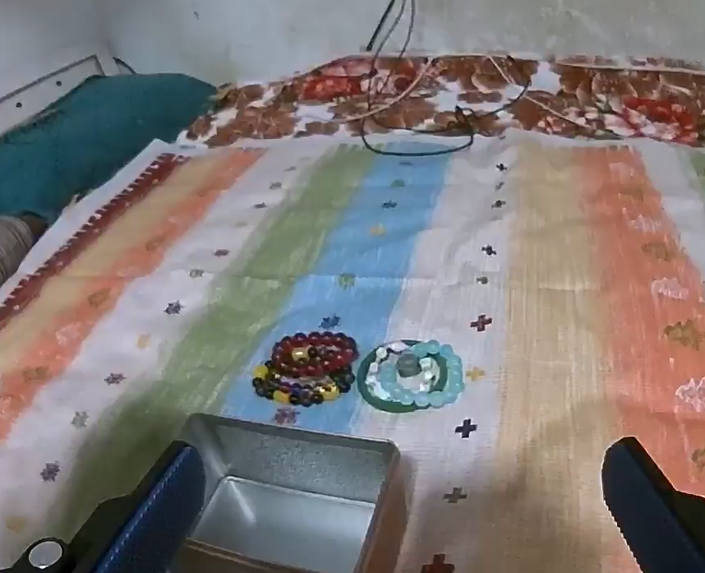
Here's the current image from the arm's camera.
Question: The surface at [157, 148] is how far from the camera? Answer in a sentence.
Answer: Its depth is about 39.0 inches.

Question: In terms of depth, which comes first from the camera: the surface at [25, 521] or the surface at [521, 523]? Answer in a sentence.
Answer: The surface at [521, 523] is in front.

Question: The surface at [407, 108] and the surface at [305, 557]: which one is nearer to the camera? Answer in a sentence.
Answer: The surface at [305, 557] is nearer the lens.

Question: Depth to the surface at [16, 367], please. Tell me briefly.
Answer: Roughly 19.1 inches.

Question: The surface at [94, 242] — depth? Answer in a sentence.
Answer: Its depth is about 28.6 inches.

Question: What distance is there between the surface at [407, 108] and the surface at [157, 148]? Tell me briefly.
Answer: 20.6 inches or so.

